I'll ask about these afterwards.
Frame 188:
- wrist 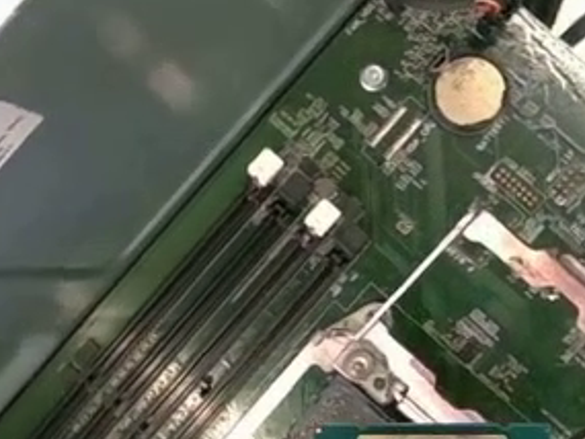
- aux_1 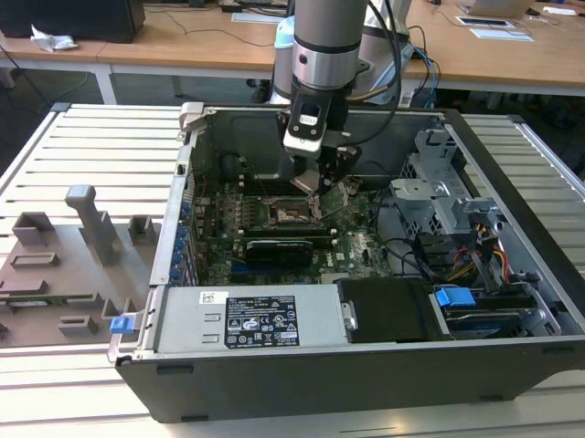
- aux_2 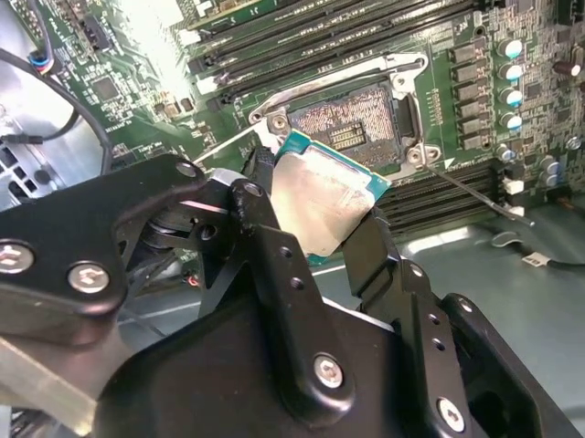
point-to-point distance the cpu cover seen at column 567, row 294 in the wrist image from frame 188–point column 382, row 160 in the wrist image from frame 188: 6.5 cm
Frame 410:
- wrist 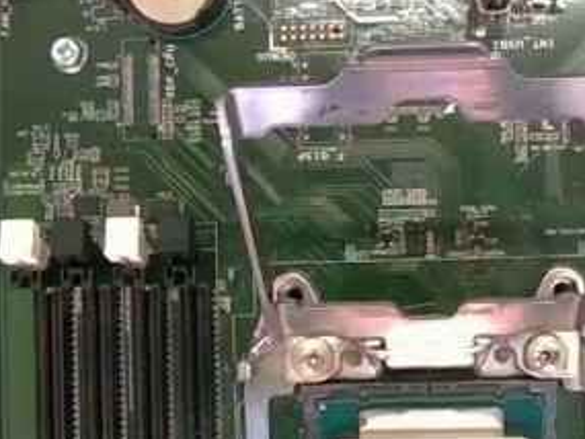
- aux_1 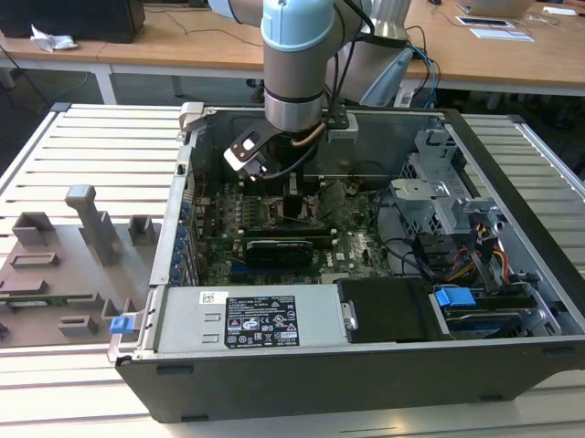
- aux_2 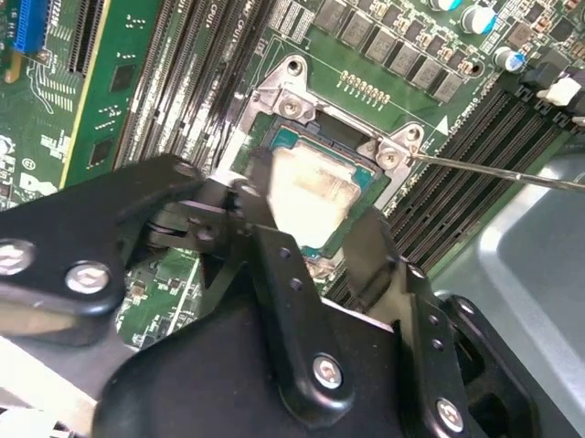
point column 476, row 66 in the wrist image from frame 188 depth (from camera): 22.7 cm
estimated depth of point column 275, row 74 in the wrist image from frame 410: 17.3 cm
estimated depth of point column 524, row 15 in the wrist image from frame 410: 16.5 cm
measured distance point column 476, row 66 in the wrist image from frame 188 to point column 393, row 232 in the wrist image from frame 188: 5.3 cm
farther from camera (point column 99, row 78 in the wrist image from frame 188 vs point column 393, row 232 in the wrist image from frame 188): Point column 393, row 232 in the wrist image from frame 188
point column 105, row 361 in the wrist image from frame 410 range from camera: 17.3 cm
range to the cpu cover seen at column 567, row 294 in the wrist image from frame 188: 22.5 cm
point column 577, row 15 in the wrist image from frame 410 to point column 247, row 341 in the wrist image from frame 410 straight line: 9.6 cm
